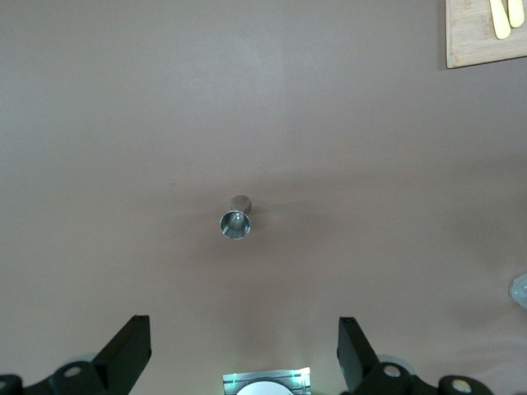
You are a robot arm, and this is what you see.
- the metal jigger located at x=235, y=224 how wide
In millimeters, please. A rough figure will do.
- 42 millimetres
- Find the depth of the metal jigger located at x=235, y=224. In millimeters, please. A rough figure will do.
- 539 millimetres
